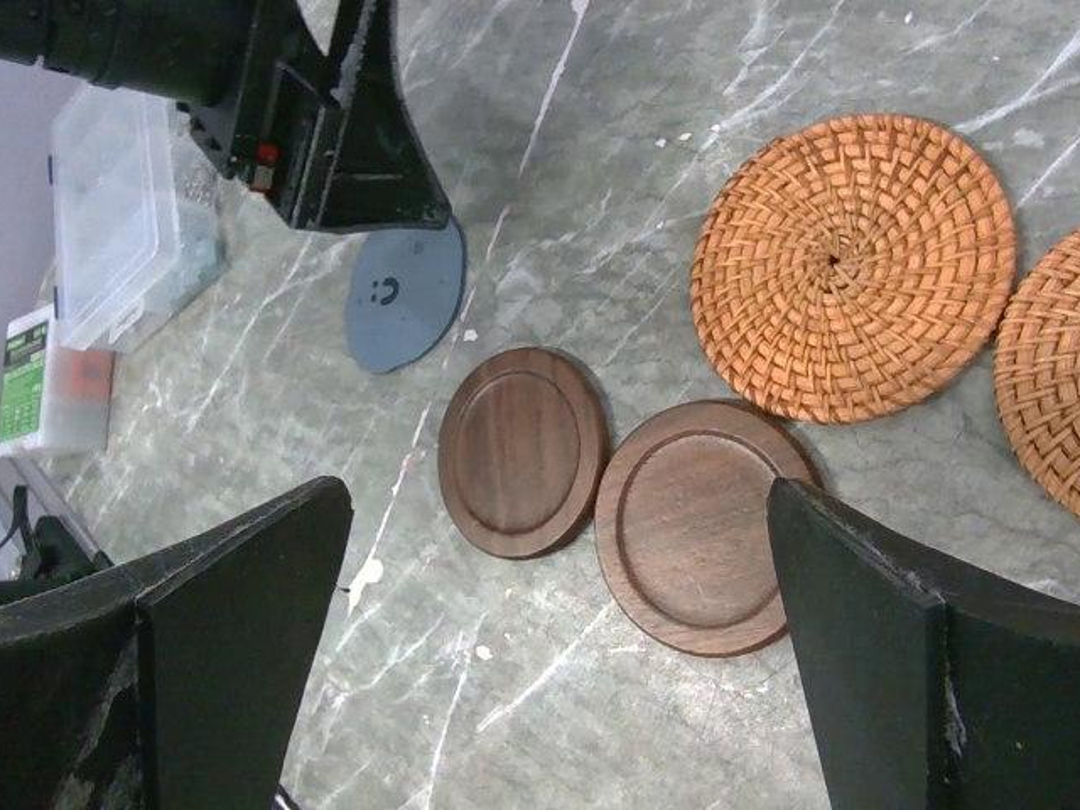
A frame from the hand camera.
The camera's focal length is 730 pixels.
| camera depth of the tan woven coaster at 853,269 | 0.244 m |
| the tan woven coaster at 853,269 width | 0.106 m |
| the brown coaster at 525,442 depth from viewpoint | 0.310 m |
